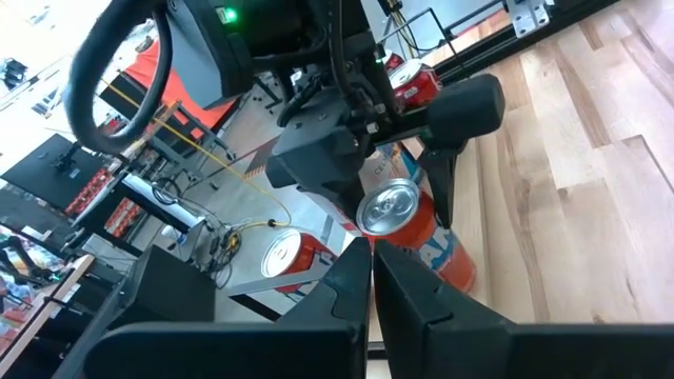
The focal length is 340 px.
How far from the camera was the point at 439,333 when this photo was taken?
0.05 metres

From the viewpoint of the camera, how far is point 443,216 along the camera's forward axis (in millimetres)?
260

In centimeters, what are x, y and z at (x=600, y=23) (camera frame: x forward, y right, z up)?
(49.7, 38.5, 24.9)

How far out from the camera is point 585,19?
525mm

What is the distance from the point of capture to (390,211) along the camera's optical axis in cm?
26.6

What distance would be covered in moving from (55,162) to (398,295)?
3.34m

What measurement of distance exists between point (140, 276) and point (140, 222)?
3363mm

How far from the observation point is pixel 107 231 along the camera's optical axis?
284.8 cm

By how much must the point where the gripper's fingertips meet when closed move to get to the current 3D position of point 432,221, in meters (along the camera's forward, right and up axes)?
(0.153, 0.061, -0.003)

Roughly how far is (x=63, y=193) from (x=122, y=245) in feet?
2.06

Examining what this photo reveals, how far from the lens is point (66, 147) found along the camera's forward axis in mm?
2726

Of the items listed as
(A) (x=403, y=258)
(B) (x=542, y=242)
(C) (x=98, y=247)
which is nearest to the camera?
(A) (x=403, y=258)

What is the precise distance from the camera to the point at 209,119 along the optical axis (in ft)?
16.15

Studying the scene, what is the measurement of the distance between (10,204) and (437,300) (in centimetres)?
441.9

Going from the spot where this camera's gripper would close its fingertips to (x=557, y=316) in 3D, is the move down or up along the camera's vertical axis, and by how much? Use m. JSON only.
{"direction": "down", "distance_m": 0.092}

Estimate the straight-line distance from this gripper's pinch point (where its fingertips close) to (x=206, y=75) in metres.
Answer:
0.14

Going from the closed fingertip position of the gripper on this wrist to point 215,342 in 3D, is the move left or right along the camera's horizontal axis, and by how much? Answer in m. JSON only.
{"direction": "left", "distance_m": 0.023}

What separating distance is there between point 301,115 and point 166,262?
2.50 meters

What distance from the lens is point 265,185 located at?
325.2cm

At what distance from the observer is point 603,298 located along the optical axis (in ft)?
0.94

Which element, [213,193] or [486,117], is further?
[213,193]

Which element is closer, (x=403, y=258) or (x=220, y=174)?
(x=403, y=258)

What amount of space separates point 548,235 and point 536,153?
0.409ft

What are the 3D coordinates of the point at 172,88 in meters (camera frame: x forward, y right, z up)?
(4.623, -2.287, 1.414)

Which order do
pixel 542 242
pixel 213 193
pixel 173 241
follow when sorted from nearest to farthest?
1. pixel 542 242
2. pixel 173 241
3. pixel 213 193

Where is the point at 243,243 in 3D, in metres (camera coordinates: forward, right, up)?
(2.802, -0.789, -0.420)
